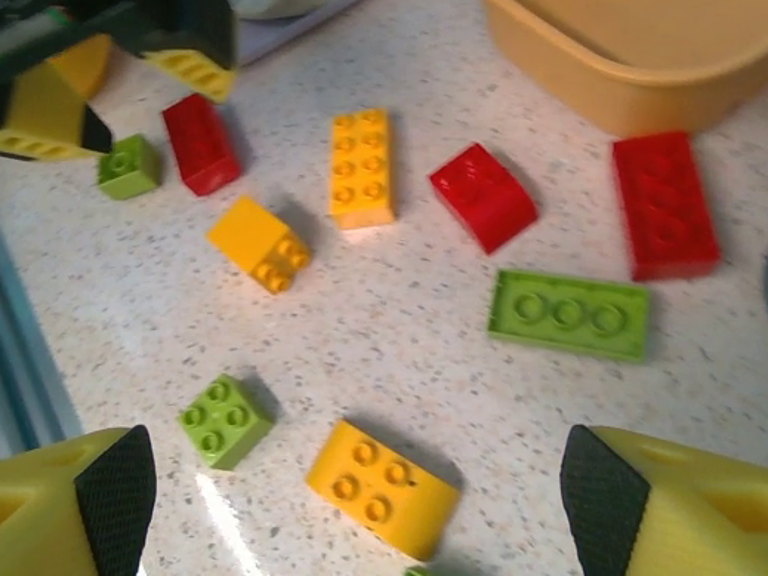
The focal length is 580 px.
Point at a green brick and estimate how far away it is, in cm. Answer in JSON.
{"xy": [577, 316], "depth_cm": 24.8}
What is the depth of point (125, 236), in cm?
36.6
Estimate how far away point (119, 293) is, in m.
0.347
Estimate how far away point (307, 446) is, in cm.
27.3
